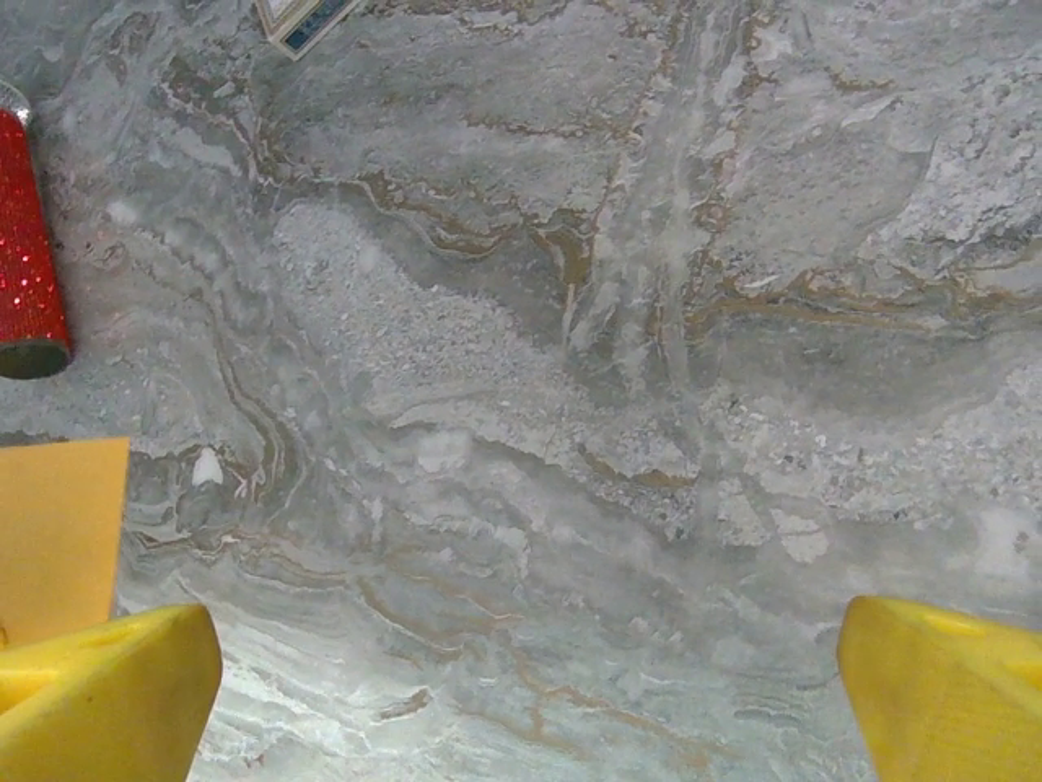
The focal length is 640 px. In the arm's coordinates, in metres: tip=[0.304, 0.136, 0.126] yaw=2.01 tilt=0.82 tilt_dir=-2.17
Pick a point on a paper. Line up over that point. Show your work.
Paper: at (62, 489)
Where the gripper would land: (707, 586)
Error right in the picture ≈ -0.342 m
Error up in the picture ≈ 0.047 m
Picture right, in the arm's axes = (cos(yaw), sin(yaw)) = (cos(2.01), sin(2.01)) = (-0.425, 0.905)
Picture up, in the arm's axes = (-sin(yaw), cos(yaw)) = (-0.905, -0.425)
Move = error right × picture right + error up × picture up = -0.342 × (-0.425, 0.905) + 0.047 × (-0.905, -0.425) = (0.103, -0.329) m
Goal = tip + move = (0.304, 0.136) + (0.103, -0.329) = (0.407, -0.193) m
Length of the move = √(0.103² + (-0.329)²) = 0.345 m
Lined up before moving (within 0.02 m)? 0.345 ≥ 0.02, so no
